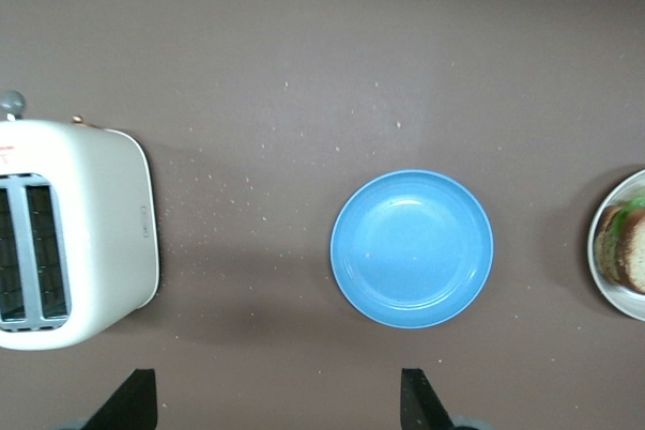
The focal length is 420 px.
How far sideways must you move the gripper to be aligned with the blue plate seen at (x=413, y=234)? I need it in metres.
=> right by 0.144 metres
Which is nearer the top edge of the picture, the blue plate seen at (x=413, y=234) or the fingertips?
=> the blue plate seen at (x=413, y=234)
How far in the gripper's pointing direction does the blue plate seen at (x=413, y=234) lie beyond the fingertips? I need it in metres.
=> 0.360 metres
